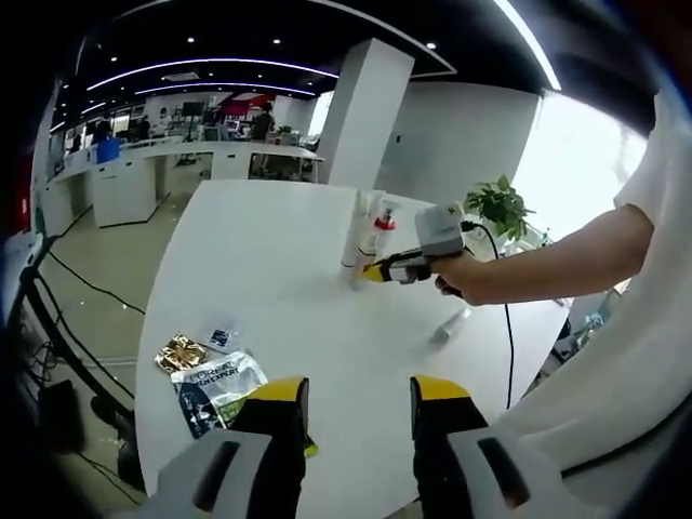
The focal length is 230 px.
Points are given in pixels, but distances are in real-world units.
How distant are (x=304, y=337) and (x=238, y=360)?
10.1 centimetres

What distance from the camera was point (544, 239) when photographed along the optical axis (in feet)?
3.42

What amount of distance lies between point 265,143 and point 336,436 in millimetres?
3486

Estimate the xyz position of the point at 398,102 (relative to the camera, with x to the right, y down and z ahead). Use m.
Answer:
(0.536, -2.167, 2.267)

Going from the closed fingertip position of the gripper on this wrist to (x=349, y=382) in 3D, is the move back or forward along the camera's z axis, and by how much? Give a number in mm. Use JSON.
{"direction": "forward", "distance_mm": 148}

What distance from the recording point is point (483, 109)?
200.5cm

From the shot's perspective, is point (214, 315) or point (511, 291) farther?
point (214, 315)

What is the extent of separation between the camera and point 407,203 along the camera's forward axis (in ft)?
4.07

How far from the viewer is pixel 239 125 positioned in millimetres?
3535

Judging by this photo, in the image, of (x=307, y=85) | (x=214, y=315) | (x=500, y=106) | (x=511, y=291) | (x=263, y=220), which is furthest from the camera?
(x=307, y=85)

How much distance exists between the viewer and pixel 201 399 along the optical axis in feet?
0.60

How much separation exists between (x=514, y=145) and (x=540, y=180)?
0.51m

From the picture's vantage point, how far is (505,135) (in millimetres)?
1889

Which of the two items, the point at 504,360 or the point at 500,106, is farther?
the point at 500,106

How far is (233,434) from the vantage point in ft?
0.18

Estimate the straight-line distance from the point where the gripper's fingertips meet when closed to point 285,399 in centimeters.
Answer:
4.9

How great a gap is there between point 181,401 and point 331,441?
0.576 ft

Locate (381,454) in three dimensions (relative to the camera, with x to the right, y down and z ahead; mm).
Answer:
(28, 202, 195)

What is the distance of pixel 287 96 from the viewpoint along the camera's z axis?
14.911 ft

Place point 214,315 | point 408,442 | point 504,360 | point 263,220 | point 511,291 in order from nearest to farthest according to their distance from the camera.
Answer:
point 408,442
point 511,291
point 214,315
point 504,360
point 263,220

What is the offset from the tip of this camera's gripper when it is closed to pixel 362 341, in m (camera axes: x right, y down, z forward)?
(0.013, 0.053, 0.215)

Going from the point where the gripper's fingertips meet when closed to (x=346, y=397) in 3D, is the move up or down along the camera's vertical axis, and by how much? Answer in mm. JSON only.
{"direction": "down", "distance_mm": 102}

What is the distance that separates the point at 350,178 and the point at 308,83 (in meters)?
4.39

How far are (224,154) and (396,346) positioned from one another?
2.30m

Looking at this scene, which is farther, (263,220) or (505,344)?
(263,220)

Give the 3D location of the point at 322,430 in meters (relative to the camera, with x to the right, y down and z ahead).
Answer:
(-0.037, 0.173, 0.207)

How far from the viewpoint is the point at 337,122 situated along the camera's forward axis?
92.82 inches
